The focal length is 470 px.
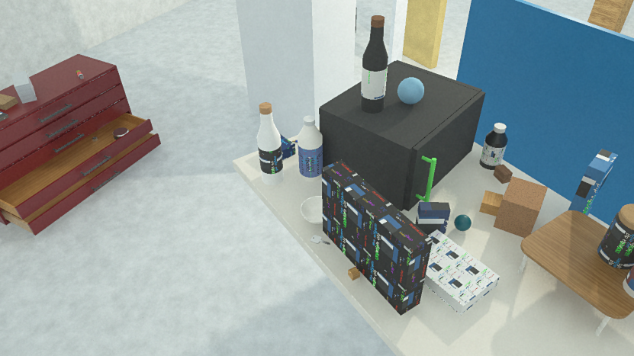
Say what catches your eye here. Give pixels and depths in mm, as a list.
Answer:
- jar (628,235): 860 mm
- bottle (269,148): 1183 mm
- ball (462,222): 1094 mm

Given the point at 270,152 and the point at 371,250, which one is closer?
the point at 371,250

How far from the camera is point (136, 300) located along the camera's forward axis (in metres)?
1.890

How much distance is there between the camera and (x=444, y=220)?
1.074 m

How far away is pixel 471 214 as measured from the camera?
1162mm

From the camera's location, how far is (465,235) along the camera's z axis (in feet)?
3.633

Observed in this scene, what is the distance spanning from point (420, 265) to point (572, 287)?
299mm

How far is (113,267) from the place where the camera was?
2.022m

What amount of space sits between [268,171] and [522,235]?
25.50 inches

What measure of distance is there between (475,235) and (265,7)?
167.6cm

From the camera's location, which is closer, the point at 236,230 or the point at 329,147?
the point at 329,147

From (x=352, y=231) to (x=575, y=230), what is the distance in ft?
1.575

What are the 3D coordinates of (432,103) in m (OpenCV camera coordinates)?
(0.298, -0.192, 1.199)

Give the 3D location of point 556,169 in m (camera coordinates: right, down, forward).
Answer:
(0.797, -0.028, 1.546)

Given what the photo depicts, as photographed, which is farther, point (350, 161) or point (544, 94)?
point (544, 94)

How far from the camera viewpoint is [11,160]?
214.7cm

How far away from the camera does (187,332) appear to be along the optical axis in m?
1.773

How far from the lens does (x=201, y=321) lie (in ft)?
5.938
